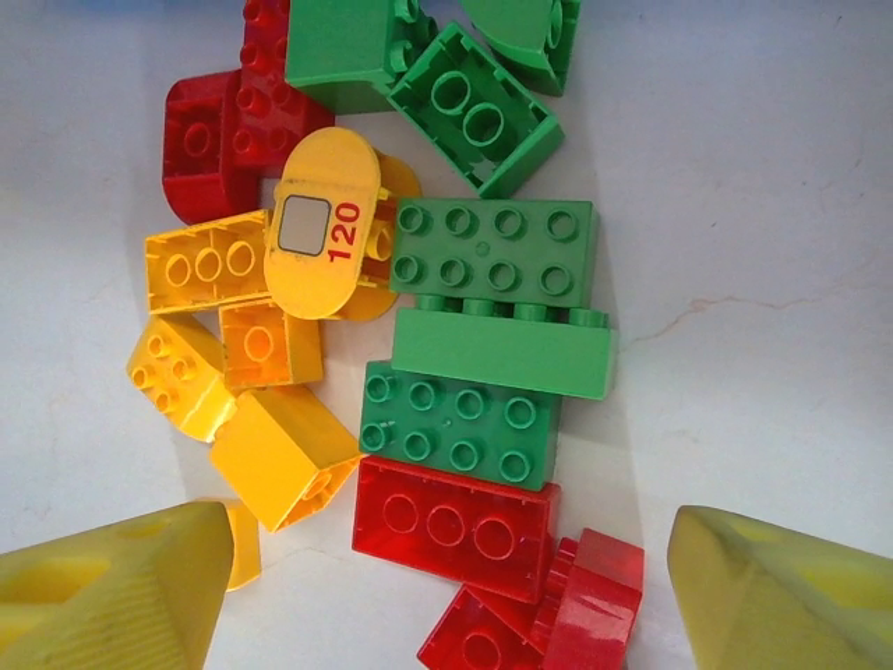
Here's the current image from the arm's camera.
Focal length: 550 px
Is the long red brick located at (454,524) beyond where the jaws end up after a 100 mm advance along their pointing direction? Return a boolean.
False

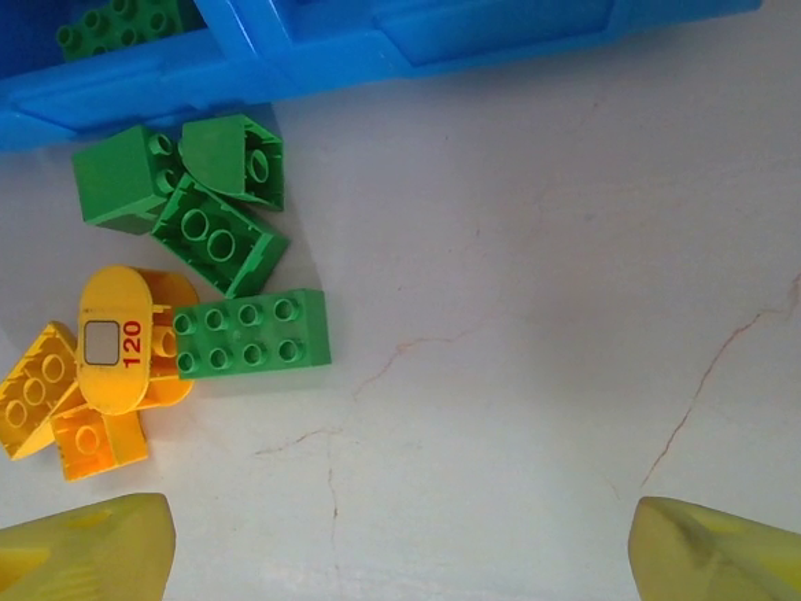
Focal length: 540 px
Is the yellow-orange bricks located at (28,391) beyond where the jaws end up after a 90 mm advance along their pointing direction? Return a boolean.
True

